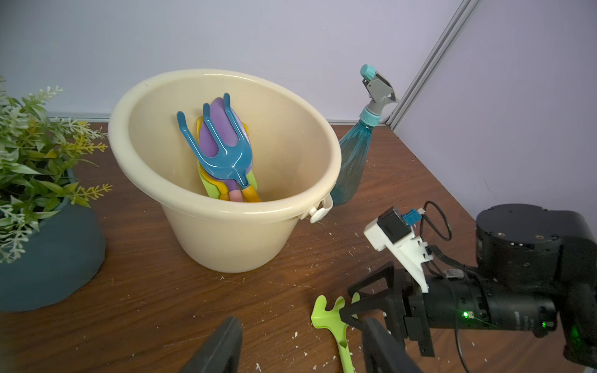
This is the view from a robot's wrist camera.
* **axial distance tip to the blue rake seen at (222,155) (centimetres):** 21.2
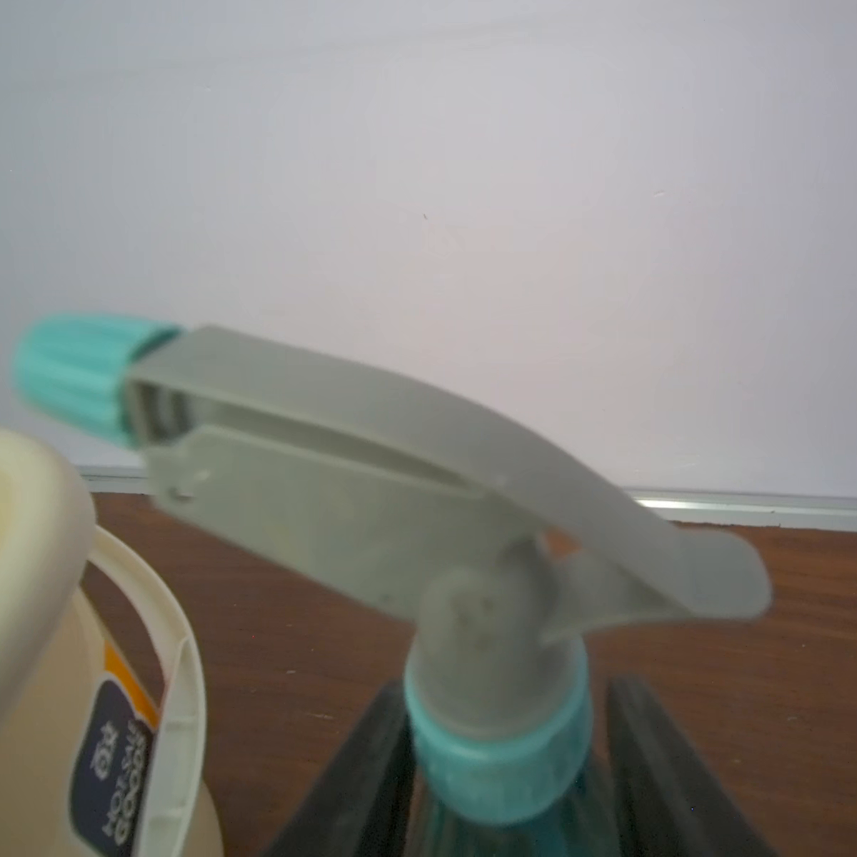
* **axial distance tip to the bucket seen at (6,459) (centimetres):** 5.9
